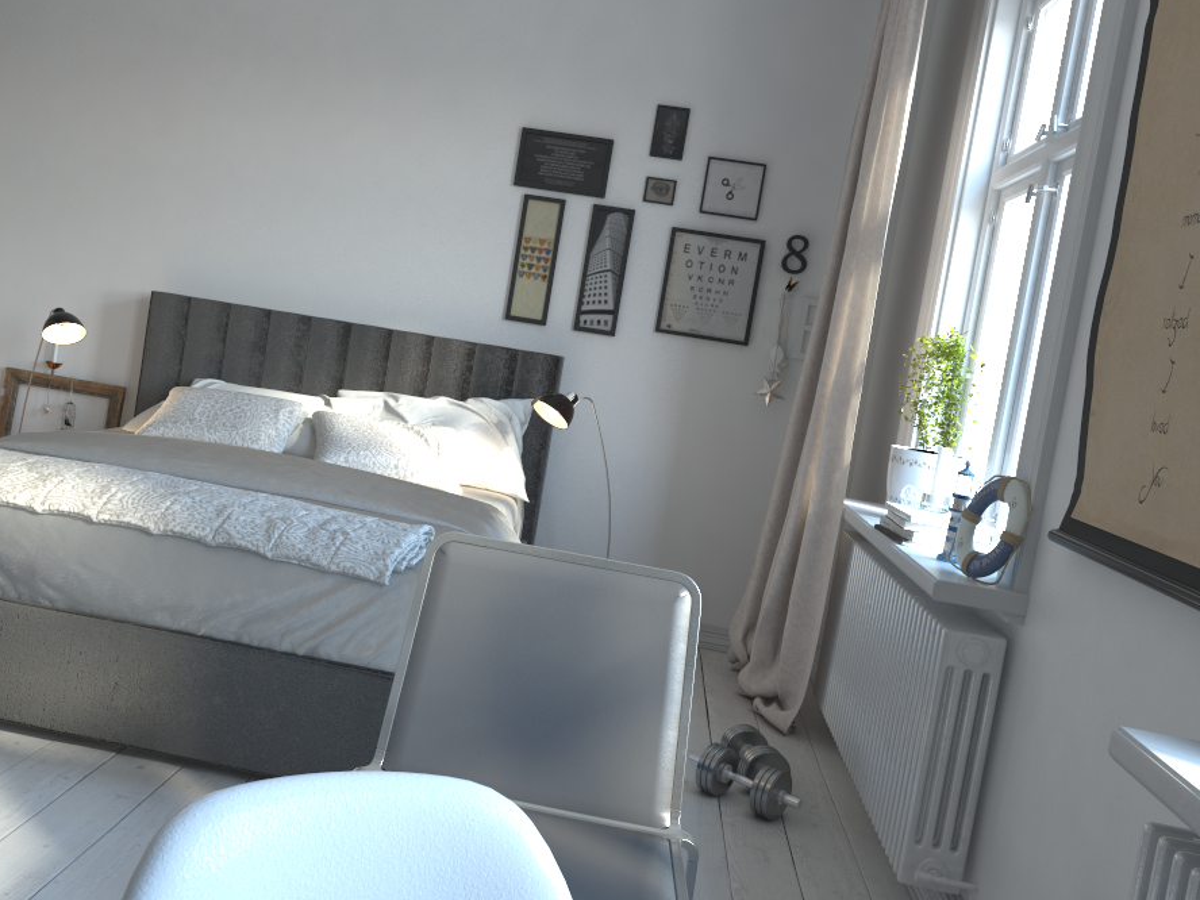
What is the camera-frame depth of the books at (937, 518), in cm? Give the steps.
Edge pixels: (882, 514), (1008, 517)
Physical size parallel to the image plane: about 31.7 cm
Apparent size = sqrt((1008 - 882)^2 + (517 - 514)^2) = 126 px
Focal length: about 1200 px
Distance = focal length * physical size / apparent size = 1200 * 31.7 / 126 = 301.9 cm
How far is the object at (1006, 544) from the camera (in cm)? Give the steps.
Edge pixels: (1007, 475), (976, 580)
Physical size parallel to the image plane: about 23.0 cm
Apparent size = sqrt((1007 - 976)^2 + (580 - 475)^2) = 109 px
Distance = focal length * physical size / apparent size = 1200 * 23.0 / 109 = 253.2 cm
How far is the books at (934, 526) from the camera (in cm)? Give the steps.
Edge pixels: (882, 518), (997, 525)
Physical size parallel to the image plane: about 28.9 cm
Apparent size = sqrt((997 - 882)^2 + (525 - 518)^2) = 115 px
Distance = focal length * physical size / apparent size = 1200 * 28.9 / 115 = 301.6 cm
